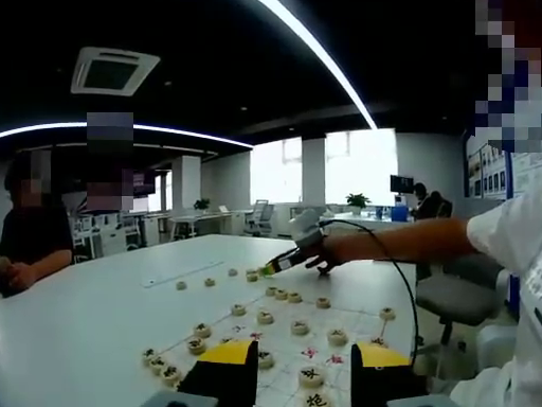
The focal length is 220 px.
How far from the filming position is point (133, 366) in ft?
0.623

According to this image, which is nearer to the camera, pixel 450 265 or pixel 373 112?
pixel 450 265

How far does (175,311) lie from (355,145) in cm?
484.7

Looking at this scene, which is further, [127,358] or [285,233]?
[285,233]

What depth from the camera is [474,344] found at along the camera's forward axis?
0.762 m

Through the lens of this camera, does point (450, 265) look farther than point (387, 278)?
Yes

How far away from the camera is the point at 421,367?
0.779 meters

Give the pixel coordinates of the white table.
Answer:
[79,329]

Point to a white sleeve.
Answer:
[530, 228]

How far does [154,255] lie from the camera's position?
2.753ft

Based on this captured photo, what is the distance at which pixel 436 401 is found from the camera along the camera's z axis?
3.3cm

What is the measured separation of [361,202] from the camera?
10.197 feet

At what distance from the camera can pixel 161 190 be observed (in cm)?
647.8

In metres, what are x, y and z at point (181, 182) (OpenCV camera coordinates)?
(-2.674, -0.684, 6.306)

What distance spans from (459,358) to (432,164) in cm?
391.6

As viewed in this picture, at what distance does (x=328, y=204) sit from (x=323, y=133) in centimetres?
170.5

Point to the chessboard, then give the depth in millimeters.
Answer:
(297, 376), 189 millimeters

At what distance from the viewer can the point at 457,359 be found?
70.9cm

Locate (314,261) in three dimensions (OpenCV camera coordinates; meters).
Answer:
(0.106, 0.139, 0.521)

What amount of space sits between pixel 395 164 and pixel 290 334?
4.575 m
